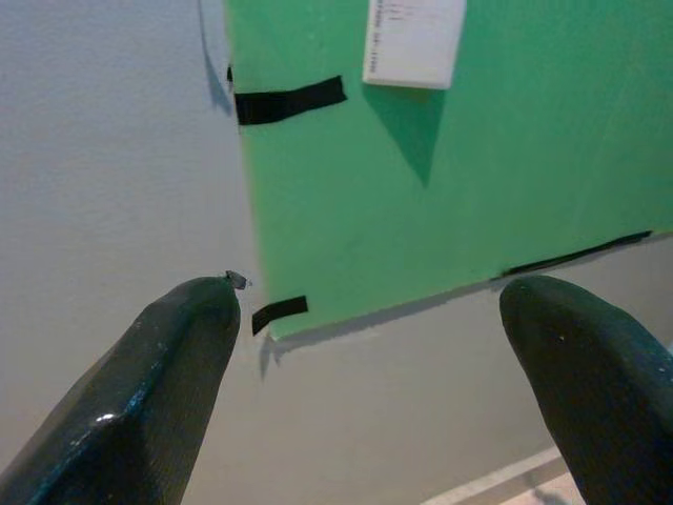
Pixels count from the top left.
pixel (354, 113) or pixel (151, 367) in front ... pixel (151, 367)
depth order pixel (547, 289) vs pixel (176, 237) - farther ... pixel (176, 237)
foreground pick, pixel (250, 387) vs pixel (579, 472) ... pixel (579, 472)
